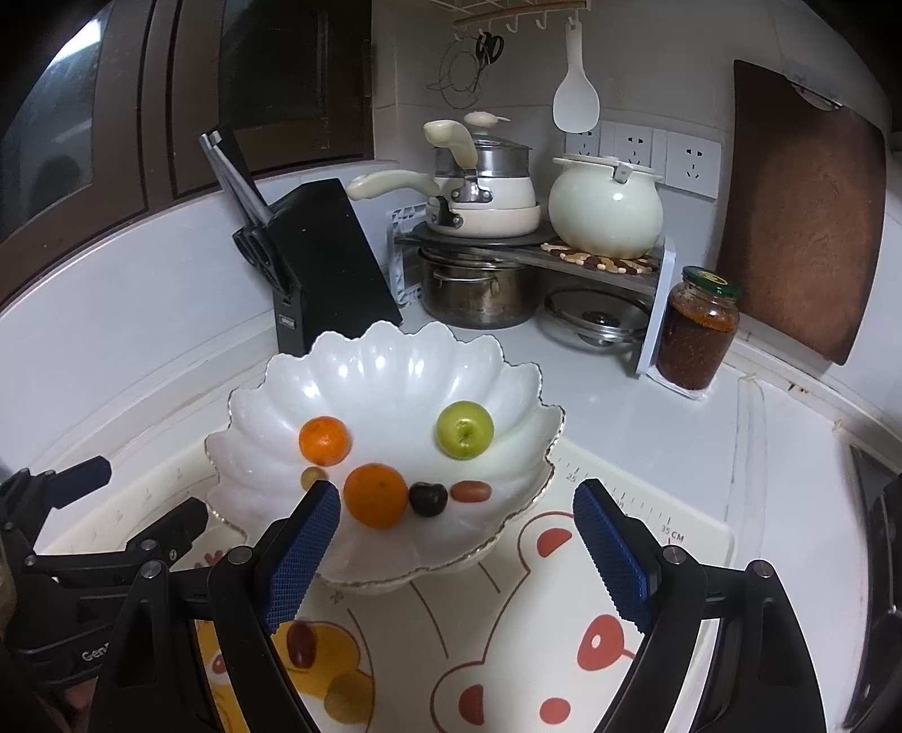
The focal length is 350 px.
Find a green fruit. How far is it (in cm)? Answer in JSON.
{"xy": [464, 430], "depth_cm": 27.7}
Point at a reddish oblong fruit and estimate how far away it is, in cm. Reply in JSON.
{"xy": [471, 492], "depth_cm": 25.4}
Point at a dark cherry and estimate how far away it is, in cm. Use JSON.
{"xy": [427, 498], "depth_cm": 24.2}
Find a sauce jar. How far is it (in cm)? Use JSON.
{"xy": [697, 330], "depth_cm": 33.6}
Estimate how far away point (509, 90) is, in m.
0.44
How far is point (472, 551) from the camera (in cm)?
16.1
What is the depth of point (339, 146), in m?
0.47
